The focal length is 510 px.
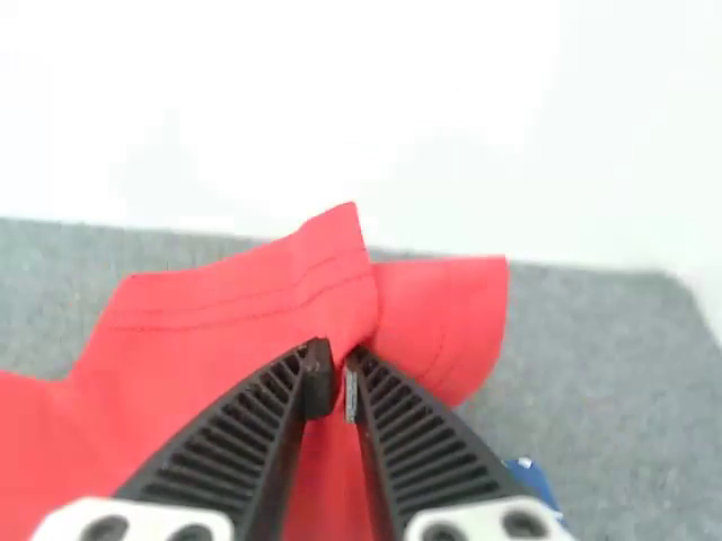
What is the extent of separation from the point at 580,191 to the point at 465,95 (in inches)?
6.93

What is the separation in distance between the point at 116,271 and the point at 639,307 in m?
0.565

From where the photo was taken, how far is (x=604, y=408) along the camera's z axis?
474 millimetres

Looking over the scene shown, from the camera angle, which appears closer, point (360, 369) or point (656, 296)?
point (360, 369)

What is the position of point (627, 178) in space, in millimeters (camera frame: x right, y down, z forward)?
(278, -90, 528)

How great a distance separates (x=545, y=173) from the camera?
20.65 inches

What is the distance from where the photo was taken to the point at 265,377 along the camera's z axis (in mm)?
115

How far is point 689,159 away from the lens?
507 mm

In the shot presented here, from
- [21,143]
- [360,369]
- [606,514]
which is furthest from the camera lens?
[21,143]

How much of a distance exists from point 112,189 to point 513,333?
446 millimetres

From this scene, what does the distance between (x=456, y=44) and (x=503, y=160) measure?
0.448ft

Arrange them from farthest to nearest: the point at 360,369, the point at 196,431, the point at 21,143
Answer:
1. the point at 21,143
2. the point at 360,369
3. the point at 196,431

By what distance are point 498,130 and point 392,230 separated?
0.162m

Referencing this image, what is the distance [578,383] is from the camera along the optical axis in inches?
19.33

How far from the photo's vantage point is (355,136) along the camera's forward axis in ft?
1.620

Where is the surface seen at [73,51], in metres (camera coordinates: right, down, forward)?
(-0.240, -0.183, 0.435)

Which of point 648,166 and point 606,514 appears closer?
point 606,514

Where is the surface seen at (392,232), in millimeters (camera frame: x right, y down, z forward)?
(41, -39, 588)

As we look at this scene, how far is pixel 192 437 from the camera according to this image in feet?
0.300

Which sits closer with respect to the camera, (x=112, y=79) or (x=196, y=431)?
(x=196, y=431)

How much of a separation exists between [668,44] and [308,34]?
297 mm

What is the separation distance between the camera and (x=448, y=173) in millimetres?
528

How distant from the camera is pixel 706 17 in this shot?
40.4 centimetres
